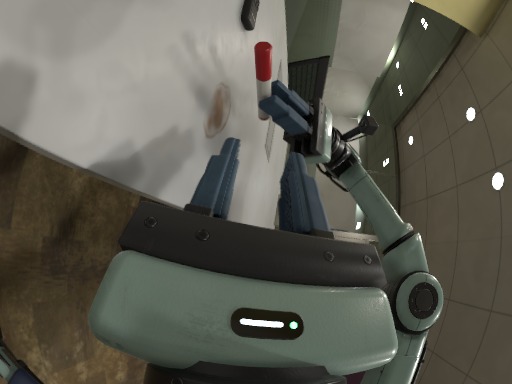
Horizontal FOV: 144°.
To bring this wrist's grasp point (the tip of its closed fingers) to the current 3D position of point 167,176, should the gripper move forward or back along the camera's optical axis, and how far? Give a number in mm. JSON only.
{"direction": "forward", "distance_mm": 19}

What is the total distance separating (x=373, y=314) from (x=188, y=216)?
6.9 centimetres

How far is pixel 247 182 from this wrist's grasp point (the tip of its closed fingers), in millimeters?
340

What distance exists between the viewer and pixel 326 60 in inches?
43.68

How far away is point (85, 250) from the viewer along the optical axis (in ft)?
2.27

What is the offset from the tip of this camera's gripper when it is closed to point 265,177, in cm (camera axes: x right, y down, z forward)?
(3.3, -3.3, 63.2)

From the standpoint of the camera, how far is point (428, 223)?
6.237 feet

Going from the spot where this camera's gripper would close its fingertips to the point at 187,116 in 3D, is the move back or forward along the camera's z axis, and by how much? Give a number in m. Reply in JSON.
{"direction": "forward", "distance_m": 0.033}

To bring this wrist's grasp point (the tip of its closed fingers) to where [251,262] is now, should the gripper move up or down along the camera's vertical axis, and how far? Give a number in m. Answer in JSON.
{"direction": "down", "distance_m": 0.044}

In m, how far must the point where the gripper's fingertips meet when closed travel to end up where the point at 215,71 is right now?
0.15

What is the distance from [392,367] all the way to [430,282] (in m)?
0.13

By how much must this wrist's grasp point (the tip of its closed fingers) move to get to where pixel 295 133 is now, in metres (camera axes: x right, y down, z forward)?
(0.053, -0.062, 0.132)

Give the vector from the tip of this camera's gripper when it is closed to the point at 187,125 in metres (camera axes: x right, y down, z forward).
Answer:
(-0.072, -0.043, 0.037)

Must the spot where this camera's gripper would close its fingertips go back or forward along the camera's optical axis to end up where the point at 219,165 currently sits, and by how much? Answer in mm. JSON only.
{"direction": "back", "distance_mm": 43}

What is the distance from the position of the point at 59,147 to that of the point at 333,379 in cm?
13.8

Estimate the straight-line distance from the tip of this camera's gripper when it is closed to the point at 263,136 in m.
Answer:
0.49

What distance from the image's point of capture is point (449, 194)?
1550 millimetres

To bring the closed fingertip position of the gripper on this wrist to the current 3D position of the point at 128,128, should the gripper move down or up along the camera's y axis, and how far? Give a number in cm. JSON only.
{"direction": "up", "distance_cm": 1.9}

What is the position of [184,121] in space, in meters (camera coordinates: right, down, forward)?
(-0.069, -0.068, 0.182)

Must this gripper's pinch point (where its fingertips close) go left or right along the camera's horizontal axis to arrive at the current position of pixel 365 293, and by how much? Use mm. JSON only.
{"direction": "right", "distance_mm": 32}
